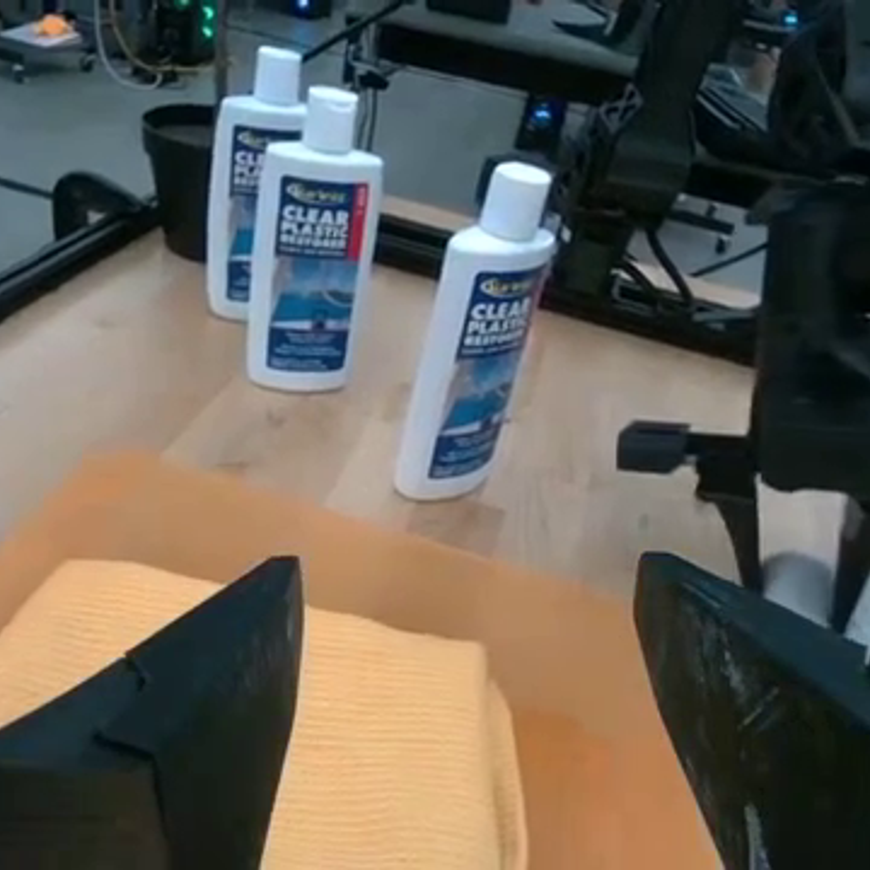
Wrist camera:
[request] The workstation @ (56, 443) would vanish from the frame earliest under a pan in which direction, left or right?
A) right
B) left
[reply] A
[request] If this picture were rotated 90 degrees counterclockwise, which of the small white blue-labelled bottle @ (501, 250) or the workstation would be further left?
A) the small white blue-labelled bottle
B) the workstation
[reply] A
[request] To bring the workstation toward the small white blue-labelled bottle @ (501, 250), should the gripper drag it leftward in the image?
A) yes
B) no
[reply] B
[request] For a loop over y counting up from 0 in top-left-origin pixel coordinates, which is reached first, the workstation or the small white blue-labelled bottle @ (501, 250)?
A) the small white blue-labelled bottle
B) the workstation
[reply] A
